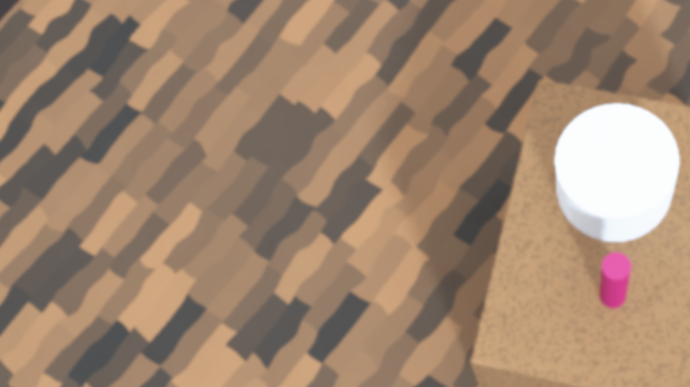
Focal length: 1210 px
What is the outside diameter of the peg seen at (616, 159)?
3.5 cm.
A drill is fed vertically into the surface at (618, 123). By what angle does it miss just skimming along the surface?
90 deg.
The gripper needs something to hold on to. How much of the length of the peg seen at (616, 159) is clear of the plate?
2.3 cm.
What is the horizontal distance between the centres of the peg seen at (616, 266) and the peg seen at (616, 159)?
3.4 cm.
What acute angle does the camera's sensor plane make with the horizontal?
22 deg.
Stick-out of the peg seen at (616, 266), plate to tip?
3.1 cm.
